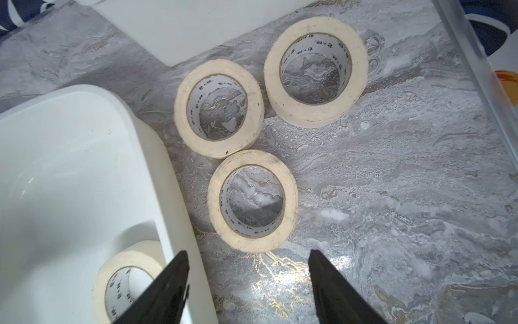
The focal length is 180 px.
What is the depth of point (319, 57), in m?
0.25
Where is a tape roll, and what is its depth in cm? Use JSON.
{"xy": [322, 35], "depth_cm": 21.8}
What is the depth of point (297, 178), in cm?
24.3
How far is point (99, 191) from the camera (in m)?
0.28
